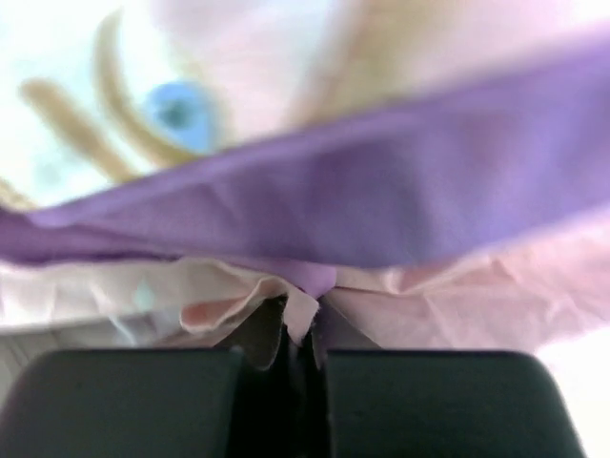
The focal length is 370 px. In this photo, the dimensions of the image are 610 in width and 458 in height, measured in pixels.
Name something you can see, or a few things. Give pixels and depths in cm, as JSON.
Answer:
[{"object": "pillowcase", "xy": [315, 191], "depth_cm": 14.7}]

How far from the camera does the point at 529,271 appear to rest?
159 mm

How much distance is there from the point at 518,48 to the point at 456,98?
1.08 inches

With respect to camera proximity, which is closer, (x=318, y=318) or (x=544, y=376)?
(x=544, y=376)

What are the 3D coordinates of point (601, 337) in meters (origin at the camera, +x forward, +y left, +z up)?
(0.160, -0.130, -0.047)

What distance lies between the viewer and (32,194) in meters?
0.143

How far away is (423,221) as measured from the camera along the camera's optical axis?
0.146 metres

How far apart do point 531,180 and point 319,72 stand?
0.299ft

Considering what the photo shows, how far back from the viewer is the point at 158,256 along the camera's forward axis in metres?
0.151

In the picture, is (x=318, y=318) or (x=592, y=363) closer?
(x=318, y=318)

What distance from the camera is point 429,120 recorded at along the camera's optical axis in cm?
13.9

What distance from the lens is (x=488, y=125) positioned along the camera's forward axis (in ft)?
0.455

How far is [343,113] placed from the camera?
14.0 centimetres

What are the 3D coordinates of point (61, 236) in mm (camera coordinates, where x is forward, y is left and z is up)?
(147, 96, -2)

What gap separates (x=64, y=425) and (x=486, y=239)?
0.151m

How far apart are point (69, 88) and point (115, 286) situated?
0.077 metres

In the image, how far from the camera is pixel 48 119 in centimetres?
13.7

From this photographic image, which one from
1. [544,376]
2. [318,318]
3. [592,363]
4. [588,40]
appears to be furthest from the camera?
[592,363]
